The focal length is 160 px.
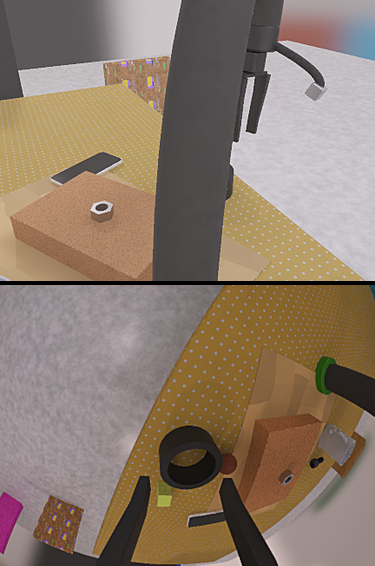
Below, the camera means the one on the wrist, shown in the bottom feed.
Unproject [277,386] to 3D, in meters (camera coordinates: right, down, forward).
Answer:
(0.163, -0.070, 0.245)

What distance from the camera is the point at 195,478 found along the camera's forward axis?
26.1cm

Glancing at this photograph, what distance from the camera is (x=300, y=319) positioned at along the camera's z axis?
192mm

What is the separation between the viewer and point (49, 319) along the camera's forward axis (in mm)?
556

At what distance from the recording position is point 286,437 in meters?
0.24

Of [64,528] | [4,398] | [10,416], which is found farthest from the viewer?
[64,528]

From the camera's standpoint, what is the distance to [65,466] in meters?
1.09

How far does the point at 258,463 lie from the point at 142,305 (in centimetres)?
97.1

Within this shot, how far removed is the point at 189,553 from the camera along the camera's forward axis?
0.58 m

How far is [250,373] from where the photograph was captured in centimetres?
22.8

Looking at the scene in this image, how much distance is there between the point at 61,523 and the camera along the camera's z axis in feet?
3.45

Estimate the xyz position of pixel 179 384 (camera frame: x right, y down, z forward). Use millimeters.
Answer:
(-10, -59, 217)

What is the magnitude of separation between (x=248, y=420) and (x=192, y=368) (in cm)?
13.6

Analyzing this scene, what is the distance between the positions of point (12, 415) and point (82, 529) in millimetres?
1915

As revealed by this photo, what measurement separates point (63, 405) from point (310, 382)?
4.287 feet

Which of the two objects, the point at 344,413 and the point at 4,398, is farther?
the point at 4,398

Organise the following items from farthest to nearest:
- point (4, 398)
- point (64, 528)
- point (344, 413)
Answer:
1. point (64, 528)
2. point (4, 398)
3. point (344, 413)

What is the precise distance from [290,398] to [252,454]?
0.14m

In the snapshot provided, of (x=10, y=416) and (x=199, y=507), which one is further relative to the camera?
(x=10, y=416)

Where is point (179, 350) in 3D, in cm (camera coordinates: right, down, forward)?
(-4.6, -45.5, 87.3)

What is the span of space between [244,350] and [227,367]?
1.54 inches

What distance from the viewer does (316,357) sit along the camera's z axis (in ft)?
0.77

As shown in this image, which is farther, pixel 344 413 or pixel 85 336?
pixel 85 336
